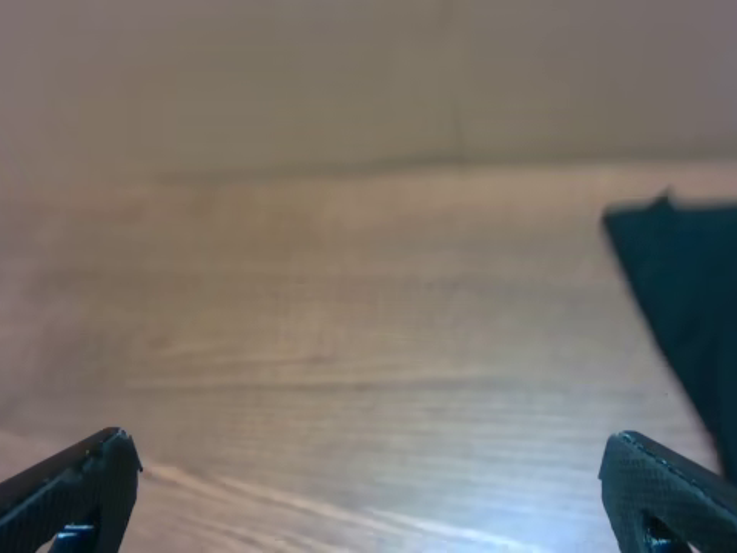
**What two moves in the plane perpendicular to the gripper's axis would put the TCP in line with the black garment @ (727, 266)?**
28.9 cm right / 8.9 cm down

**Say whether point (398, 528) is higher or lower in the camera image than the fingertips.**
Lower

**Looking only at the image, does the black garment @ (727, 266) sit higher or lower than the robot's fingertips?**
Higher

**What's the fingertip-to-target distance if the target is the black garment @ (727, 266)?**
Around 42.4 cm

